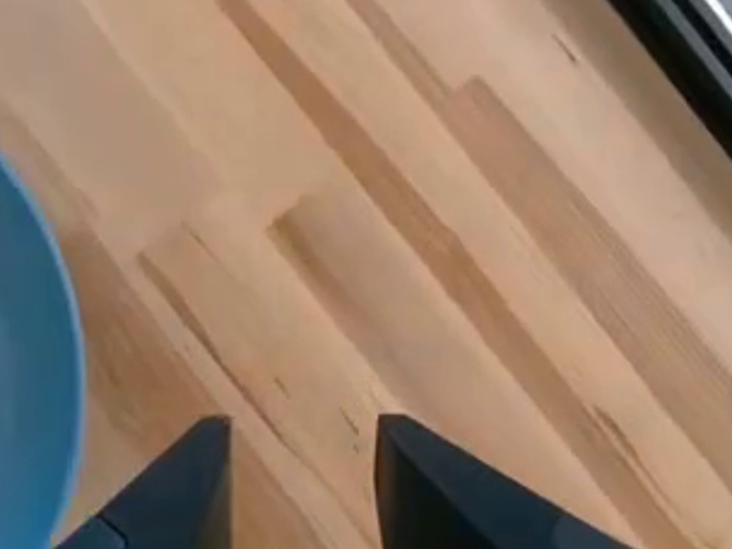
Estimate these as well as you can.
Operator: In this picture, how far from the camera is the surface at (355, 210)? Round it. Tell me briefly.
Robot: Roughly 0.32 metres.
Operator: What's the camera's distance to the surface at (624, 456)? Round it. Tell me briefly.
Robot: Estimated at 0.35 metres.
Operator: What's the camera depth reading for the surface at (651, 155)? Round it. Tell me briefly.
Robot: About 0.37 metres from the camera.
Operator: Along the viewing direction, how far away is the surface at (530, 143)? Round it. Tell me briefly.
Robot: 0.35 metres from the camera.
